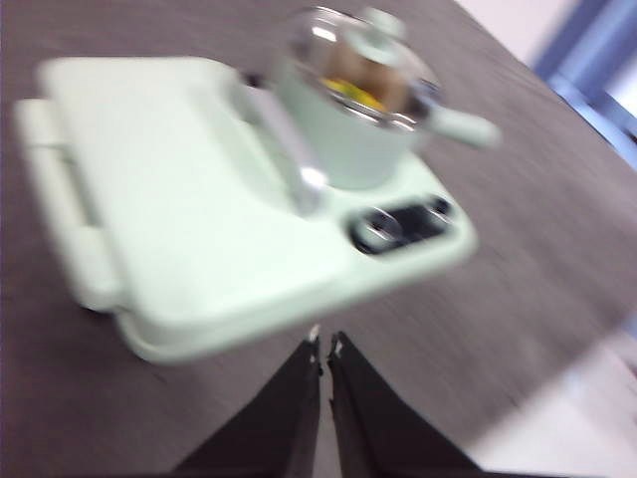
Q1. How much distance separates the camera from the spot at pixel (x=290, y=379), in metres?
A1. around 0.09 m

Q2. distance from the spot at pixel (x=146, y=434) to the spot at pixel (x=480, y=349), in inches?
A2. around 12 in

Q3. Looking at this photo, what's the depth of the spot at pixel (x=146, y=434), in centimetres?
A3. around 30 cm

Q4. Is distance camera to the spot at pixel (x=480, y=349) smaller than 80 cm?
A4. yes

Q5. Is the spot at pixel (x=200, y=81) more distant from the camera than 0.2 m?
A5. yes

